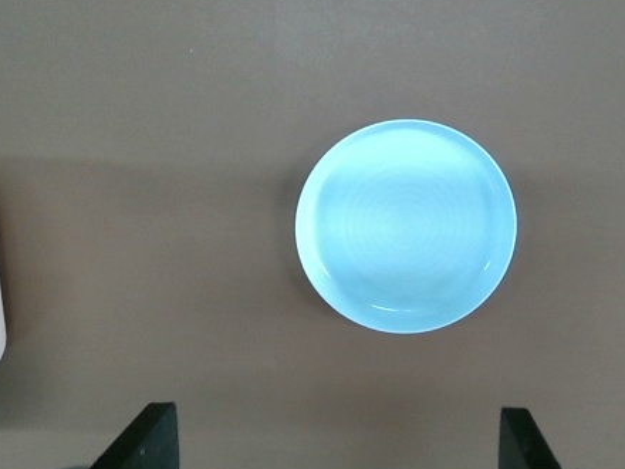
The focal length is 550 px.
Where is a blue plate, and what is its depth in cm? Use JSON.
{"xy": [406, 223], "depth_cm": 47.3}
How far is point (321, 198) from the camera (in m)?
0.46
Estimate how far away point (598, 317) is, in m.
0.50
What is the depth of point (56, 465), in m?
0.53
